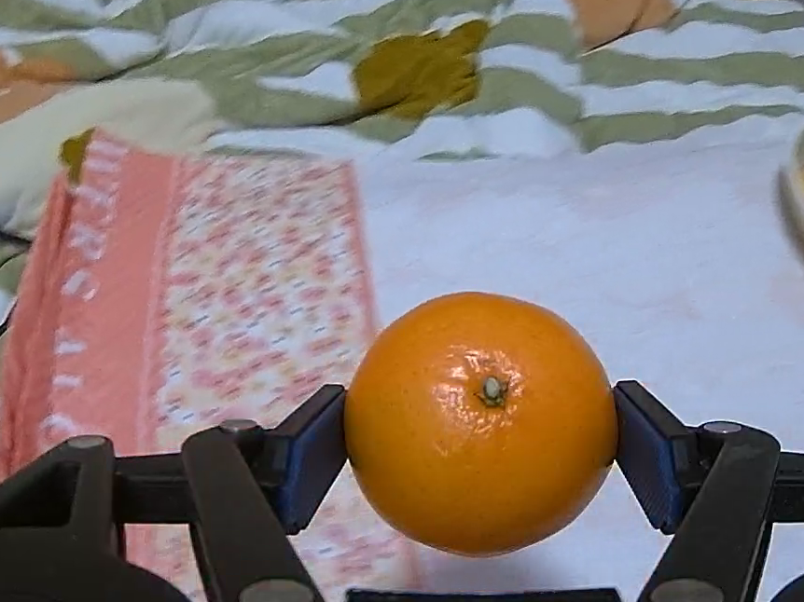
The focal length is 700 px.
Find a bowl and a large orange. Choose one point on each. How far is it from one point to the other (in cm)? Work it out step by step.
Bowl: at (803, 202), depth ≈ 38.8 cm
Large orange: at (481, 430), depth ≈ 12.4 cm
Gap in the image plane ≈ 20.2 cm
Depth gap = 38.8 − 12.4 = 26.4 cm
Straight-line distance = √(gap in the image plane² + depth gap²) = √(20.2² + 26.4²) = 33.2 cm
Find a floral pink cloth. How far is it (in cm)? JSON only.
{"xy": [187, 295], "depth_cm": 33.8}
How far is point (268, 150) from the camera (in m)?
0.70
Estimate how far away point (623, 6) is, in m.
0.95
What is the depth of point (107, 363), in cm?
30.3
